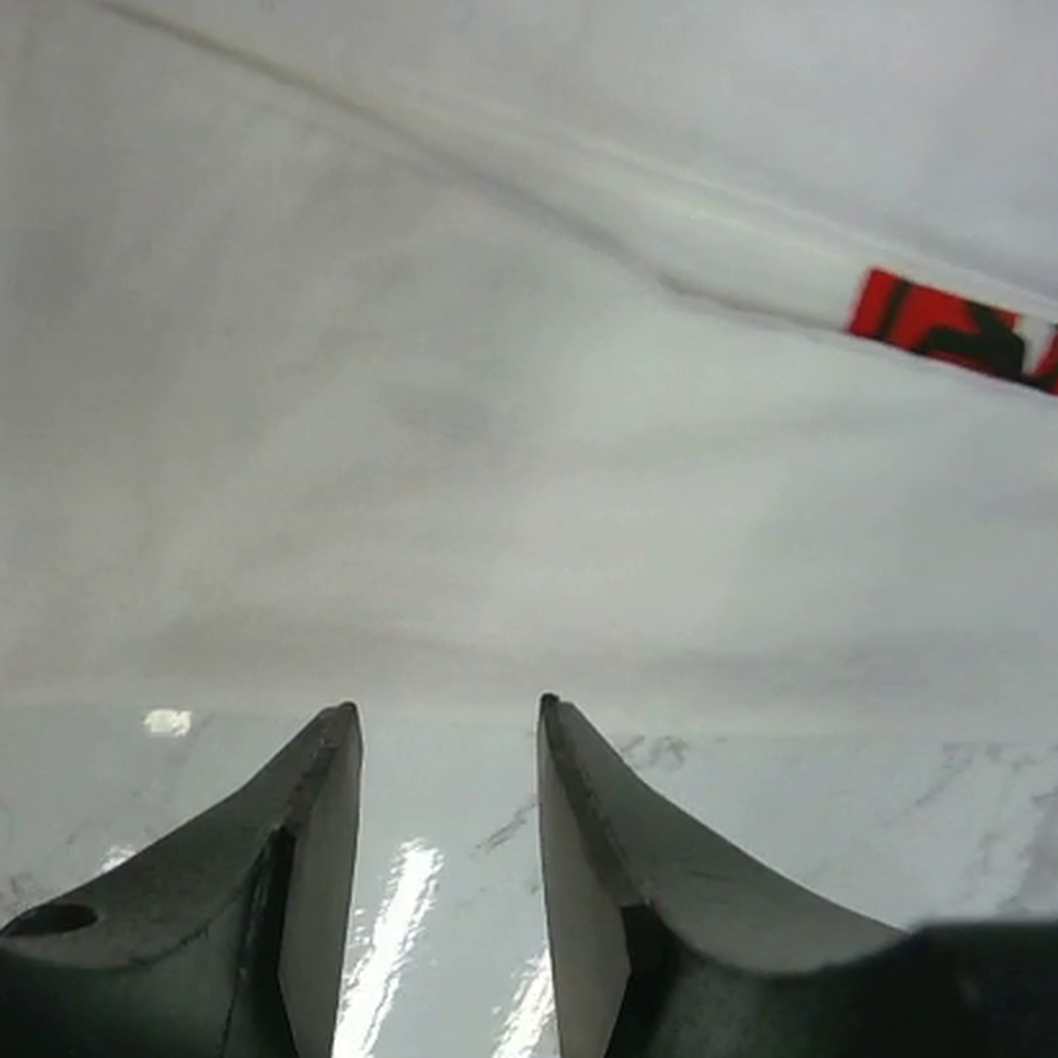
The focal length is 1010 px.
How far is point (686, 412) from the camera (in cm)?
24.8
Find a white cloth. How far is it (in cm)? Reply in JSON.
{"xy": [196, 386], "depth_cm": 19.4}
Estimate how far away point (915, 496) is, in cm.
29.7
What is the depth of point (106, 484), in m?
0.195
